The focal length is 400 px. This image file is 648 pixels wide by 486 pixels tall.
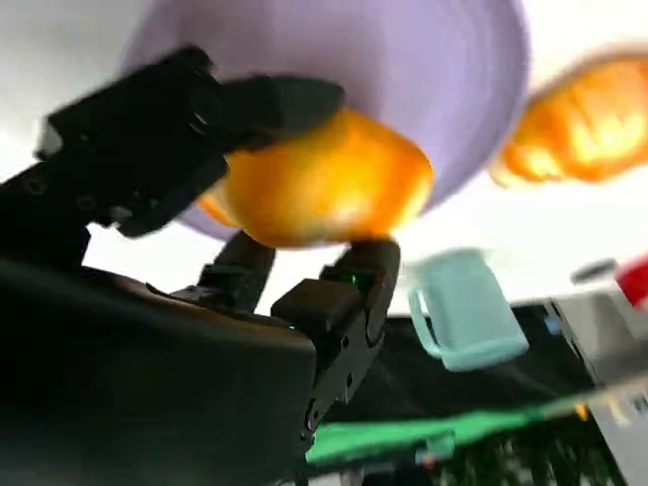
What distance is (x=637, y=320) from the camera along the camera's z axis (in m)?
1.58

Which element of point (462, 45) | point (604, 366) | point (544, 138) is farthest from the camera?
point (604, 366)

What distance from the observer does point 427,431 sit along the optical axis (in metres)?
0.84

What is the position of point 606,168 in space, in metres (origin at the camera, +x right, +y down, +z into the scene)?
(0.165, -0.046, 0.228)

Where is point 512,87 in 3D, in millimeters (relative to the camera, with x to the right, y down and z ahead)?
(90, -77, 189)

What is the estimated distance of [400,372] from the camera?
0.78 m

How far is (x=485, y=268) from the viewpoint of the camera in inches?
15.04

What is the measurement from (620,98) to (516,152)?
2.10 inches

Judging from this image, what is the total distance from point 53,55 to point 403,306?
412 mm

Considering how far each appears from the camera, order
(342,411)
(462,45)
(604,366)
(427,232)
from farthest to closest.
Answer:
(604,366), (342,411), (427,232), (462,45)

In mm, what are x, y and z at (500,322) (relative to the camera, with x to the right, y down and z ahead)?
(155, 67, 348)

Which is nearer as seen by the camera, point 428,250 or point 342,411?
point 428,250

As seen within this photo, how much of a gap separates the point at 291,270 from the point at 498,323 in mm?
189

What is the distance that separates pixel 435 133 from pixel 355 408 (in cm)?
61.5

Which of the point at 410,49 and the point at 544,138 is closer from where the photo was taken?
the point at 410,49

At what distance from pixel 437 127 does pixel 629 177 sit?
21.1 centimetres

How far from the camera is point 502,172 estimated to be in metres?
0.25

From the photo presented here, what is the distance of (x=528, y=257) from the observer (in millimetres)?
427

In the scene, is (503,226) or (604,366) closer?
(503,226)

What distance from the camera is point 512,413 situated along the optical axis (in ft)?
2.79

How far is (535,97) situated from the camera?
228mm

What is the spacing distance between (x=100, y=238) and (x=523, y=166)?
27.6cm

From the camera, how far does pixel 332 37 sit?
6.84 inches
